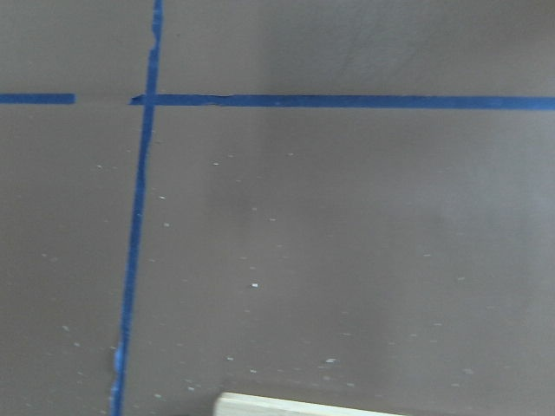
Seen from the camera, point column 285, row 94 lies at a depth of 33.3 centimetres.
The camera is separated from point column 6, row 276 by 36.2 centimetres.
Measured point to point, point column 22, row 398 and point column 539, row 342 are 42.8 centimetres apart.
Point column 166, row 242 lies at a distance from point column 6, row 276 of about 15.6 centimetres.
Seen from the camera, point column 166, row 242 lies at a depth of 34.1 centimetres.
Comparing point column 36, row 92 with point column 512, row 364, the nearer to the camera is point column 512, row 364.
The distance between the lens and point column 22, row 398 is 35.2 centimetres.
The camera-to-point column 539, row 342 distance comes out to 29.2 centimetres.
